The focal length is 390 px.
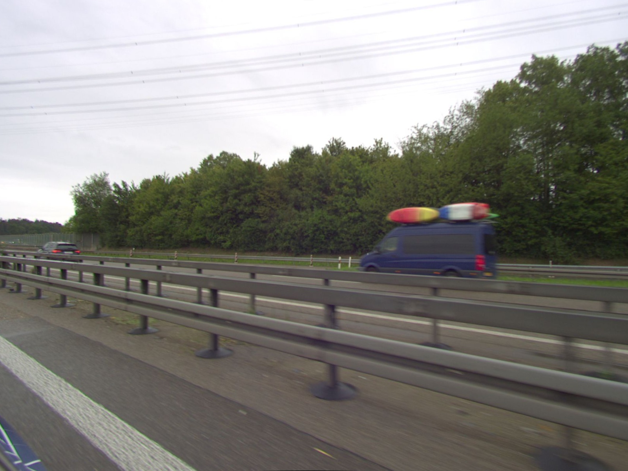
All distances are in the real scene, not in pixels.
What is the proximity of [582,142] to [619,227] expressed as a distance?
272 inches

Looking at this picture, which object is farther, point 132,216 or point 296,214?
point 132,216

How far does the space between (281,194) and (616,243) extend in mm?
33890

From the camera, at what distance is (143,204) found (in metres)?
62.9

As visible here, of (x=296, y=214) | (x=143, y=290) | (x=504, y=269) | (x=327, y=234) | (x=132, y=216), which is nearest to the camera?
(x=143, y=290)

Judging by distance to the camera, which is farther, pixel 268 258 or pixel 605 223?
pixel 268 258

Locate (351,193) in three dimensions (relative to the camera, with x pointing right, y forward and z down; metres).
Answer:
(4.01, 42.31, -4.38)

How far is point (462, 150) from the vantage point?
37580 millimetres

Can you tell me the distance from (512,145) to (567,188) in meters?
5.35

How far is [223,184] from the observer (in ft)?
172

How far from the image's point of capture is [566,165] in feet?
98.3

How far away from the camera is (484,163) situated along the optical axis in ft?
107

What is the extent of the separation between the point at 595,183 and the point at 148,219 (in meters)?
56.4

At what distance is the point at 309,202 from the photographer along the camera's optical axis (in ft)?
147

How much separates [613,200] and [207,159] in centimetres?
6249

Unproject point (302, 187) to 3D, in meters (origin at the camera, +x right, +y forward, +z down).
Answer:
(-1.53, 50.07, -6.00)

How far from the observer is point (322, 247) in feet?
140

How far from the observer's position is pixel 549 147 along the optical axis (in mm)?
30217

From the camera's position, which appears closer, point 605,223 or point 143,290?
point 143,290

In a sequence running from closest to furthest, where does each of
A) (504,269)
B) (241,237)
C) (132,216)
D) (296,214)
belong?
(504,269) < (296,214) < (241,237) < (132,216)

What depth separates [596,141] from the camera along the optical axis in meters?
30.4

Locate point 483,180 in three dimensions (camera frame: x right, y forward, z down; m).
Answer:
(15.00, 34.71, -4.69)

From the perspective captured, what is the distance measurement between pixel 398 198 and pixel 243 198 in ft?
70.4
